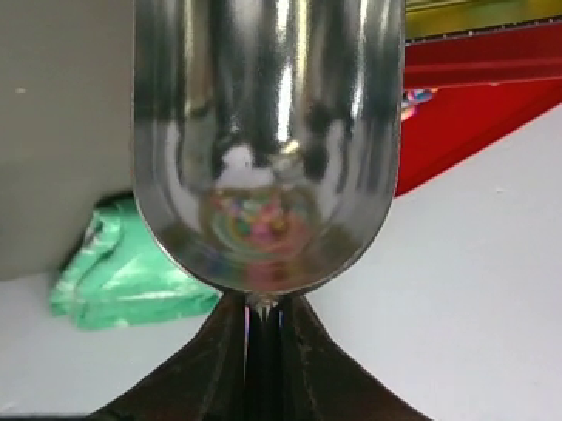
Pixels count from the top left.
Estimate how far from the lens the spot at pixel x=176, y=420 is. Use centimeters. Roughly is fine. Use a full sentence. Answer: The range from the camera to the spot at pixel x=176, y=420 is 7 centimeters.
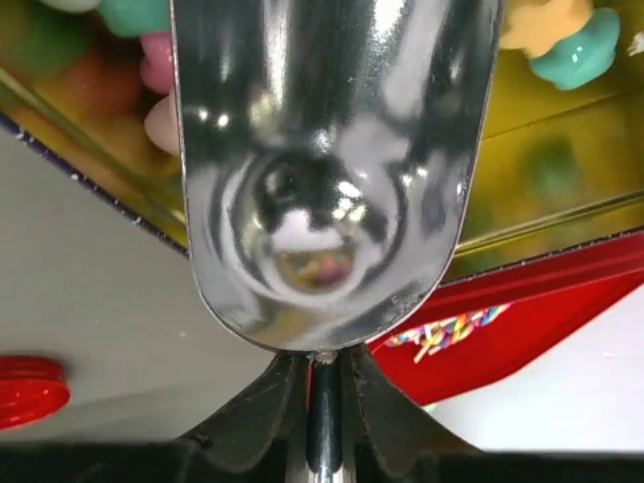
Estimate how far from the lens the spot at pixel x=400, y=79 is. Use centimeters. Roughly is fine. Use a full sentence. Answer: The range from the camera to the spot at pixel x=400, y=79 is 10 centimeters.
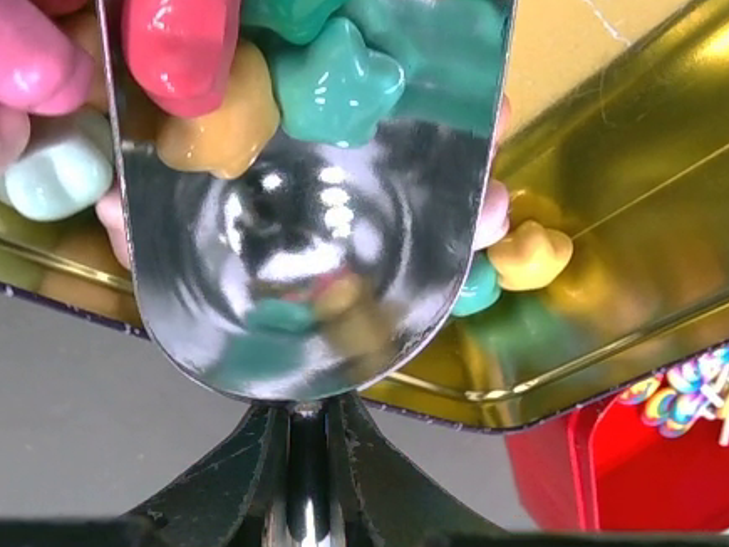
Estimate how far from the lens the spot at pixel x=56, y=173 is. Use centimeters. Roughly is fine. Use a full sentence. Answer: The range from the camera to the spot at pixel x=56, y=173 is 11 centimeters.
